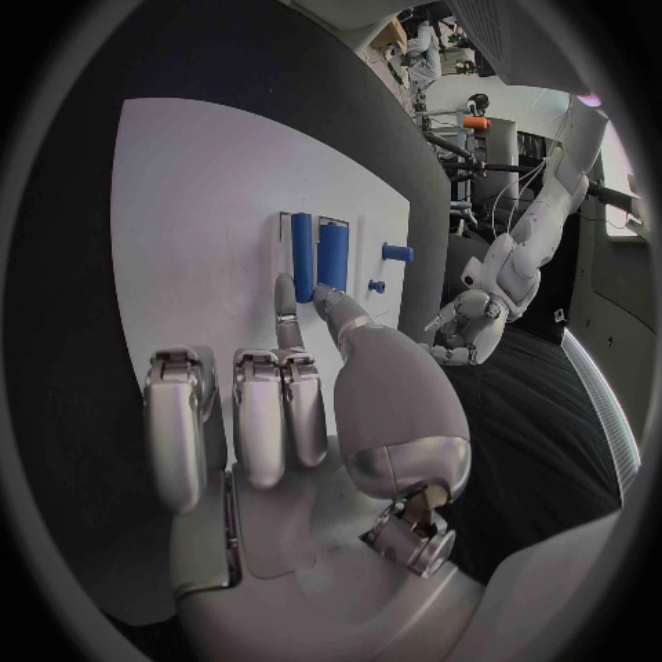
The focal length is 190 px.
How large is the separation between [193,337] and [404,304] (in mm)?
374

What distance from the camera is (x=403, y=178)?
27.4 centimetres

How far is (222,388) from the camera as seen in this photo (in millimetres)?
133

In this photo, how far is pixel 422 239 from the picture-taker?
38.7cm

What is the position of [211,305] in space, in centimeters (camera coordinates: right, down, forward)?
(-8.2, -1.4, 11.7)

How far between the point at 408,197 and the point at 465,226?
1.388 m

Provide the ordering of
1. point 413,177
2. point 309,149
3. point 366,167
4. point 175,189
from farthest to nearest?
point 413,177, point 366,167, point 309,149, point 175,189

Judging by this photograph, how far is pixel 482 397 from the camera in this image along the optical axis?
2.840 feet

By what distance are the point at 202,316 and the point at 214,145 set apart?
0.323 ft

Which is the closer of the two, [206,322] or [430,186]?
[206,322]

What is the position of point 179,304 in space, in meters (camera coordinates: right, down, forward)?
(-0.098, -0.014, 0.100)

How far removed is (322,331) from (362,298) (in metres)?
0.069

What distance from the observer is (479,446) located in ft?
2.020

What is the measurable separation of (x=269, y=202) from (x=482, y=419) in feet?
3.796

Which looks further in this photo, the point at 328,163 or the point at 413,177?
the point at 413,177

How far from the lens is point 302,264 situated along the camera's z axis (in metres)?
0.136

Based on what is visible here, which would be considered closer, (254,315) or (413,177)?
(254,315)

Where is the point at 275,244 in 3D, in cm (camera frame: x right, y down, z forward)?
(-4.1, -5.5, 13.8)

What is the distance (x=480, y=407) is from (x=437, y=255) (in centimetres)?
80.9

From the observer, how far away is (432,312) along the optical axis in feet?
1.877

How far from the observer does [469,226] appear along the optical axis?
1.159 m

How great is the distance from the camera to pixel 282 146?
0.403ft

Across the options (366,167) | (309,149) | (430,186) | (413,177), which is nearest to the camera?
(309,149)
